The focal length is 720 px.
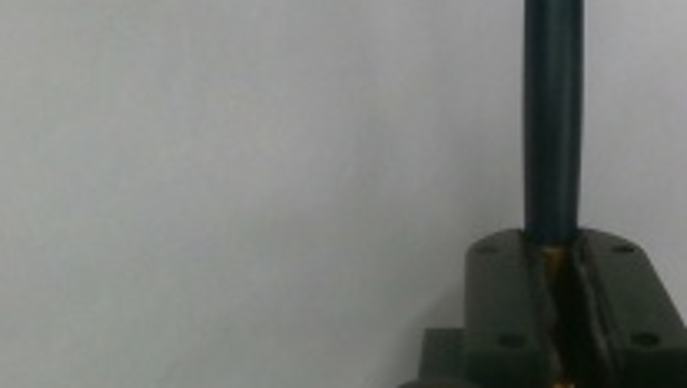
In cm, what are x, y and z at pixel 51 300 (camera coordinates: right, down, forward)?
(-4.4, 1.7, 12.1)

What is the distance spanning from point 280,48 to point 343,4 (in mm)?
13

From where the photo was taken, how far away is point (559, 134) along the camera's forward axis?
8.1cm

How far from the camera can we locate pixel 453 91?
12.7cm

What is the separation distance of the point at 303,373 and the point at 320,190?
0.031 m

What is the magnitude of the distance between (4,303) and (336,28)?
0.068 m

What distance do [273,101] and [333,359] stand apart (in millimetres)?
44

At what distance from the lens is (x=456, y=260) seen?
0.125 metres

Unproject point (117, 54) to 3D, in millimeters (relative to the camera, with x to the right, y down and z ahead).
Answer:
(-35, -22, 125)

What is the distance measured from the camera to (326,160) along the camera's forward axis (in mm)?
125

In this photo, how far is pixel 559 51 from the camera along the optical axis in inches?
3.14

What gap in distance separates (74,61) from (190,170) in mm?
24

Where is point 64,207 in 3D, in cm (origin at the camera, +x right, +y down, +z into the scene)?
(-4.2, 0.2, 12.2)

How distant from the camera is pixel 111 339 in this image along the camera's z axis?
0.397 ft

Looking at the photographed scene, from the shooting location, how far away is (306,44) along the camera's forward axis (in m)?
0.126

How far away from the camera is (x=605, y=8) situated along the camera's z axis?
130 mm

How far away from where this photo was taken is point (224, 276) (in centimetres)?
12.3
